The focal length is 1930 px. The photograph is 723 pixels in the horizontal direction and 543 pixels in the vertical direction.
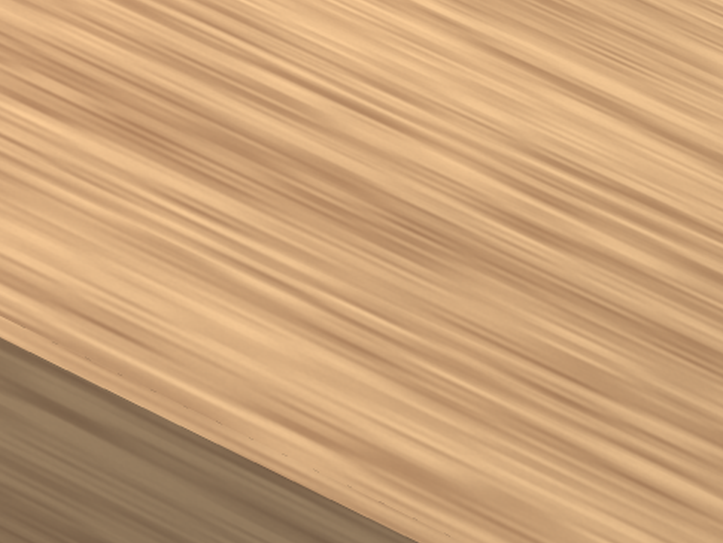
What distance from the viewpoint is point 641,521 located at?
0.304 m

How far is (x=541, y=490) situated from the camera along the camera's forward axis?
303 mm

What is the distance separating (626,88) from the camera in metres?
0.389

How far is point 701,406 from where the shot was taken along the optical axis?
327 millimetres

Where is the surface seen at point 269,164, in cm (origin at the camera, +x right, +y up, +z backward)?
(-1.6, 1.9, -34.1)

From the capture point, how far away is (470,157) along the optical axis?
359 millimetres

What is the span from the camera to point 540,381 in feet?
1.052

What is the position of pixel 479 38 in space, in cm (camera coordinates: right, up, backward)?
(2.3, 4.6, -38.7)

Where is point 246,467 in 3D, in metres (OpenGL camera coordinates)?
(-0.017, -0.030, -0.292)

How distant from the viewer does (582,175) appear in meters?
0.364

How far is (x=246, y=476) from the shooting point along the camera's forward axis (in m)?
0.293

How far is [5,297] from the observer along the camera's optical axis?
0.985ft
